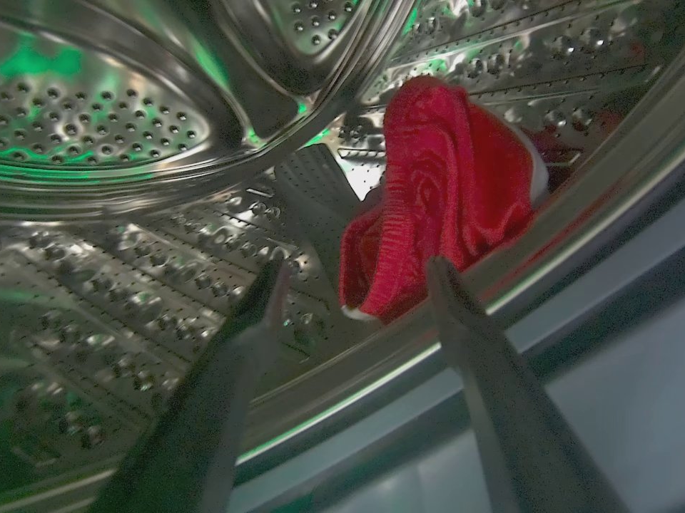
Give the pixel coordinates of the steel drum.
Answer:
(88, 128)

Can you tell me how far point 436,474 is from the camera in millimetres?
143

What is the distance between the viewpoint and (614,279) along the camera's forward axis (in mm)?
120

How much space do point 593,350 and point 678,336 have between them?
1.04 inches

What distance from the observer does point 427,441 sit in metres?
0.151

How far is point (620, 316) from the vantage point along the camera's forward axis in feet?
0.389

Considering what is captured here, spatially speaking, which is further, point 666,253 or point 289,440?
point 289,440

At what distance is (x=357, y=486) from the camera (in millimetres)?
151

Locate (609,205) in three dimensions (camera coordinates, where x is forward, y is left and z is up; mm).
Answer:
(122, -97, 19)

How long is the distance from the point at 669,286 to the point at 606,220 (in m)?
0.029

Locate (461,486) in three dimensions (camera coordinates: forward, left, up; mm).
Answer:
(137, -47, -91)

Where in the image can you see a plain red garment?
(453, 186)

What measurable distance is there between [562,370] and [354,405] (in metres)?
0.092

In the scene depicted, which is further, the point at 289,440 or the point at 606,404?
the point at 289,440

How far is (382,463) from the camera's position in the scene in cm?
15.4

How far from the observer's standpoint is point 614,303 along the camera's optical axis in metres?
0.120

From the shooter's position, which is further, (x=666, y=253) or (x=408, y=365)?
(x=408, y=365)

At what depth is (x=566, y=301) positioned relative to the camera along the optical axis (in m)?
0.131

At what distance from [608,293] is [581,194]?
1.53 inches
